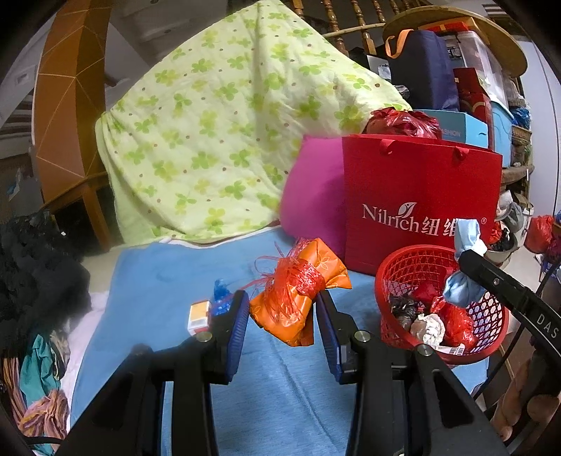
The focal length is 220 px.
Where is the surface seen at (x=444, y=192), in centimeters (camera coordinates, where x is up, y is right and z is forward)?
(7.7, 27.0, 26.7)

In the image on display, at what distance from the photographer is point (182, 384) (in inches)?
1.98

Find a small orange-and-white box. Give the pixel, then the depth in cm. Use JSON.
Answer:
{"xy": [199, 316], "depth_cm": 41.7}

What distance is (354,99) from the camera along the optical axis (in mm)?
566

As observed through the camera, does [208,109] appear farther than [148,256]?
Yes

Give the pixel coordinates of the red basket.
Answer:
(491,347)

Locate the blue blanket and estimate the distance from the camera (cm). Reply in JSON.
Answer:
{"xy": [168, 281], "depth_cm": 63.6}

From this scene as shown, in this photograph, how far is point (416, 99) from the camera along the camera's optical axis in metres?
0.528

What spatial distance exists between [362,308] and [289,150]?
0.709m

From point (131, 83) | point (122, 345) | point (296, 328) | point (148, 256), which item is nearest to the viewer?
point (296, 328)

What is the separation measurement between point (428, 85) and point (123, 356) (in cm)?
120.2

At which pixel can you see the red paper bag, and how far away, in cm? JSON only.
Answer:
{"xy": [421, 196], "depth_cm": 29.5}

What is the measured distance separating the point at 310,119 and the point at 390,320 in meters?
0.749

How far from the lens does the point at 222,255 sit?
73.8 cm

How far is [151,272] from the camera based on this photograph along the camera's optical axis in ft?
2.151

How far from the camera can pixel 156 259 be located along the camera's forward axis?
694 mm

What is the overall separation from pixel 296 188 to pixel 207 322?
46.7 centimetres

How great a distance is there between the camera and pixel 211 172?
1010 millimetres

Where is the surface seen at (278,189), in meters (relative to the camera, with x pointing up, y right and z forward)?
(0.248, -0.002, 1.036)

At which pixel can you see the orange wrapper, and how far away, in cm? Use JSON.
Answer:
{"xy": [298, 298], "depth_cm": 11.4}

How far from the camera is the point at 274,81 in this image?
73.7cm

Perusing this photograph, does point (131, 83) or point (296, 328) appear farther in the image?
point (131, 83)
